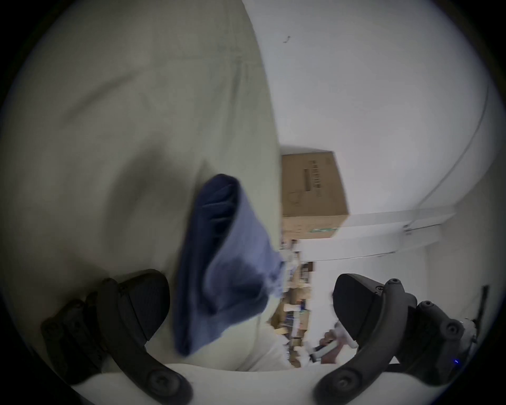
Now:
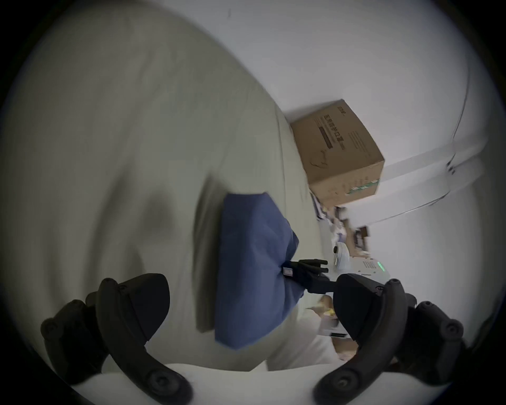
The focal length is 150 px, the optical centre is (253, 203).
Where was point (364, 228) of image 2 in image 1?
[311, 263]
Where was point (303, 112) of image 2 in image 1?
[295, 150]
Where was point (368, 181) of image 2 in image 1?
[329, 227]
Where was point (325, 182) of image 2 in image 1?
[294, 219]
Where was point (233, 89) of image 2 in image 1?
[262, 121]
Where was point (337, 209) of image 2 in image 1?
[293, 241]
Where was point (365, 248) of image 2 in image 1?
[308, 281]
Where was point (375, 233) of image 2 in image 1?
[319, 270]
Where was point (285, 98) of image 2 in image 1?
[286, 132]
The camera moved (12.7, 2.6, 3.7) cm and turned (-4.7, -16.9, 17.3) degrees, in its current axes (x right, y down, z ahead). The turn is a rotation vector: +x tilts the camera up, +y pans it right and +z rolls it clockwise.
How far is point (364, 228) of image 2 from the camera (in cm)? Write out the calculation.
Match in image 1: (311, 263)
Lens distortion: too large to triangulate
Estimated depth ≈ 255.3 cm
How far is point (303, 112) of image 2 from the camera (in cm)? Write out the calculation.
Match in image 1: (295, 150)
Lens distortion: too large to triangulate
Estimated depth ≈ 99.5 cm
